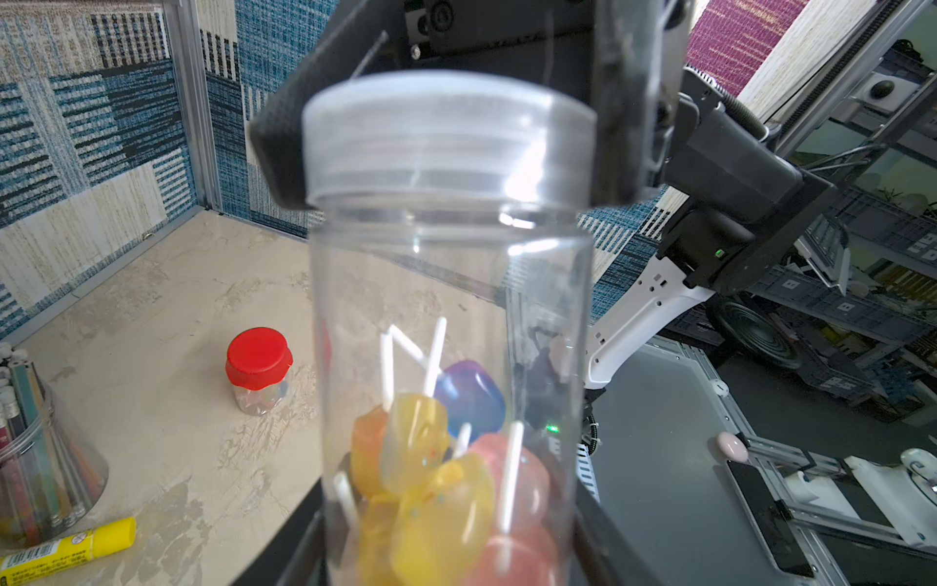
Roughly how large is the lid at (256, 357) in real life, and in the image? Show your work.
Actual size ≈ 7.1 cm
Opposite edges: (246, 330), (268, 386)
Apparent size = sqrt((268 - 246)^2 + (386 - 330)^2) = 60 px
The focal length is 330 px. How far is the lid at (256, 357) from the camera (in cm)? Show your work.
Distance from the camera = focal length * actual size / apparent size = 330 * 7.1 / 60 = 39.0 cm
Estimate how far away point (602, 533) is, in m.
0.065
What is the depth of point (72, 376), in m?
0.407
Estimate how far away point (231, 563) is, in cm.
33.8
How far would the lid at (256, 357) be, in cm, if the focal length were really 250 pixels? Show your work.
Distance from the camera = focal length * actual size / apparent size = 250 * 7.1 / 60 = 29.6 cm
